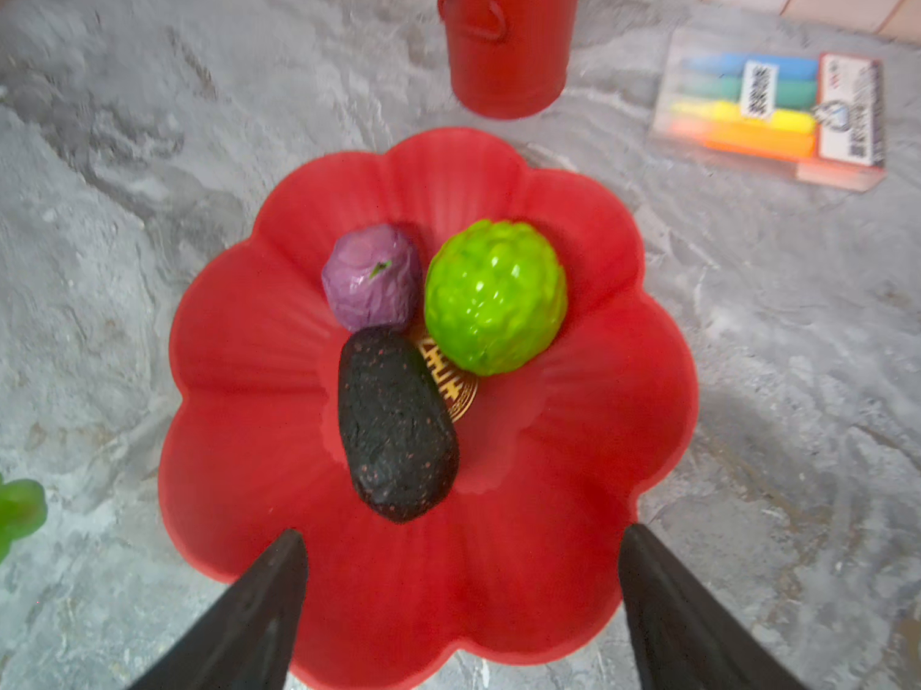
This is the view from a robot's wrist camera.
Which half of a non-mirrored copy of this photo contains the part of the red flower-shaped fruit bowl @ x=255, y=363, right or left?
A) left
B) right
A) left
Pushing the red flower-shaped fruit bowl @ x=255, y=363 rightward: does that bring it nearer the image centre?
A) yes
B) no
A) yes
